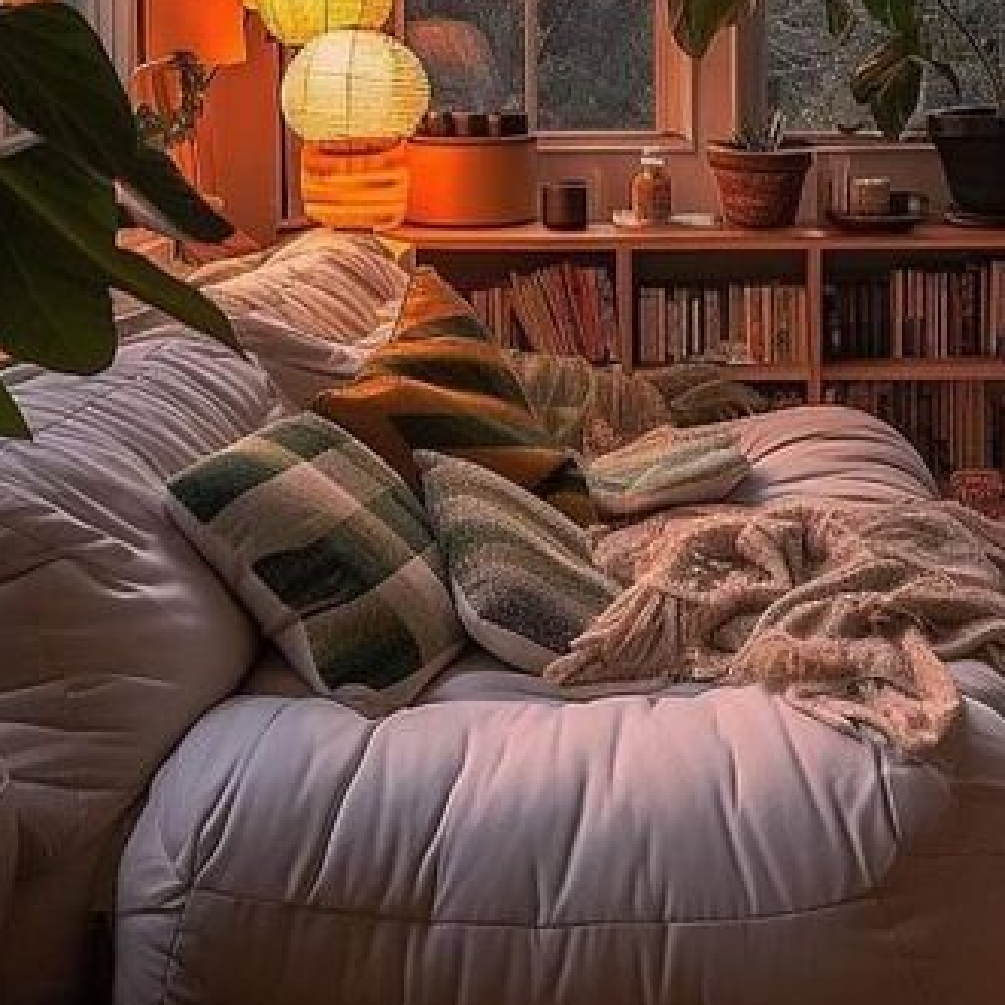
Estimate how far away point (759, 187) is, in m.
5.562
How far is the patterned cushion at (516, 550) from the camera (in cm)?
305.7
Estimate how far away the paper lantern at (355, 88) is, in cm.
514.1
